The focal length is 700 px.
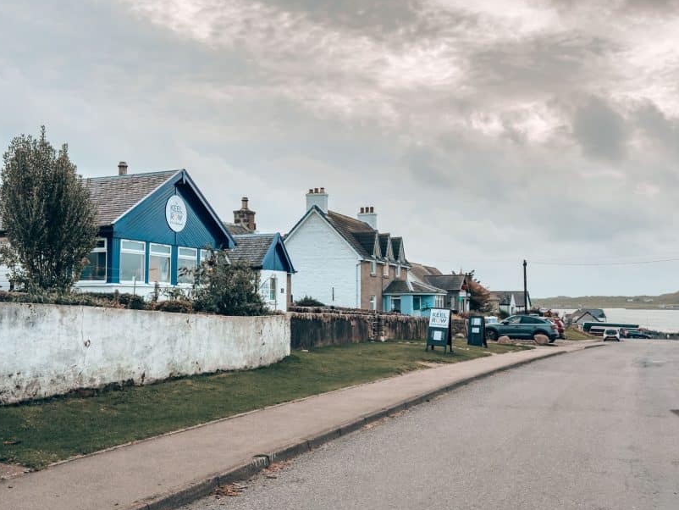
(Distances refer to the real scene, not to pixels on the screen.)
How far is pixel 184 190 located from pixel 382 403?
768 inches

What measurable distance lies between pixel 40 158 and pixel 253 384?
10.4 meters

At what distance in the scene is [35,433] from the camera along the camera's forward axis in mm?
9227

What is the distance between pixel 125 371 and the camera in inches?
500

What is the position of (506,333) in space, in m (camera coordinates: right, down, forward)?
(10.47, 4.91, 44.18)

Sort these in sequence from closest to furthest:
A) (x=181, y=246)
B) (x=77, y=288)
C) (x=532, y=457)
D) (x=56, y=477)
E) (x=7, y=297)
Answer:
(x=56, y=477), (x=532, y=457), (x=7, y=297), (x=77, y=288), (x=181, y=246)

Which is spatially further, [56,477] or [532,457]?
[532,457]

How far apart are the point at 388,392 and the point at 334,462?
6.34 m

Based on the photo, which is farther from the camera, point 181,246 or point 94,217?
point 181,246

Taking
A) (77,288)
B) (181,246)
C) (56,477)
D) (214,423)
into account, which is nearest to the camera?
(56,477)

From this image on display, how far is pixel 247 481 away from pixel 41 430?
3.39 meters

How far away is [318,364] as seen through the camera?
19379mm

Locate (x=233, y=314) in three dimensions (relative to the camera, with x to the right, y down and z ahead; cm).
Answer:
(-277, 156, 1826)

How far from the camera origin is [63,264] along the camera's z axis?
2073 cm

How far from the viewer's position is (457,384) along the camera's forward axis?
58.0 feet

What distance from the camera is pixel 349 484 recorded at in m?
7.67

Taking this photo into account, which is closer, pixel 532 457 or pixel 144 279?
pixel 532 457

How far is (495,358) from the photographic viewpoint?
90.9 ft

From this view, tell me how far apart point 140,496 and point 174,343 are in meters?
7.78

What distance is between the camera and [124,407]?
11.5m

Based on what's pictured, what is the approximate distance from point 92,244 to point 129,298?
11.7ft

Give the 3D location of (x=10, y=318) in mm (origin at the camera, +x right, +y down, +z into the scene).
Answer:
(-4844, 942, 10281)

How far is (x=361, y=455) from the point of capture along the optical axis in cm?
922
